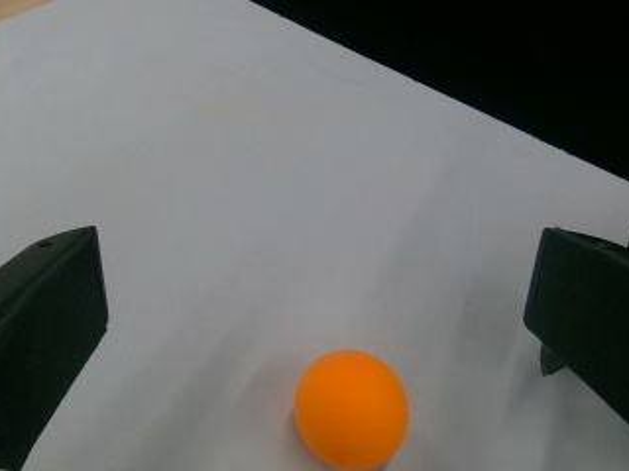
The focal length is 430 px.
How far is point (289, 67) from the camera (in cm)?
31.0
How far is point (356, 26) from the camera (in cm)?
40.4
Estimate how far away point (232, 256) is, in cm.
20.5
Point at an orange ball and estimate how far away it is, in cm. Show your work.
Position in the image: (350, 397)
Opposite edges: (295, 410), (407, 410)
Size in pixels = 407 - 295 = 112 px
True size ≈ 3.8 cm
Distance = focal length × true size / size in pixels = 430 × 3.8 / 112 = 14.6 cm
